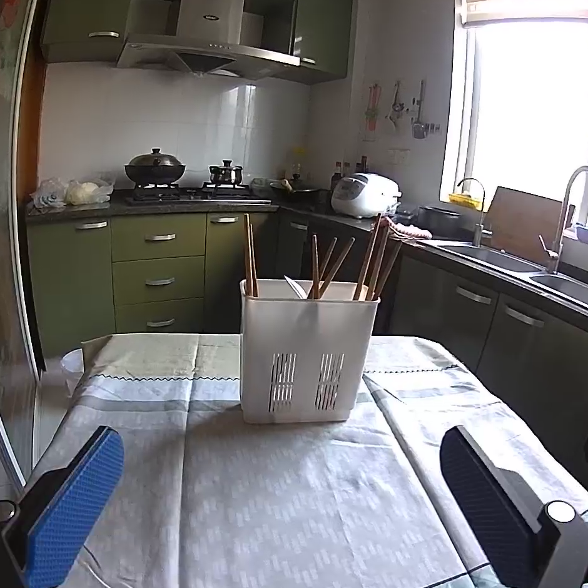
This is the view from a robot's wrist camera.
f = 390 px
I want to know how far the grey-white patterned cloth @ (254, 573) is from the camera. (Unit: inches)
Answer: It's 10.1 in away.
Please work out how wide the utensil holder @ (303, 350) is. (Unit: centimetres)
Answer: About 13.6 cm.
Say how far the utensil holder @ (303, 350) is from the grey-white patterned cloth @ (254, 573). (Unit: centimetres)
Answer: About 22.7 cm, straight-line.
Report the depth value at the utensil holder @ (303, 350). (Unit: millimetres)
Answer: It's roughly 403 mm from the lens.
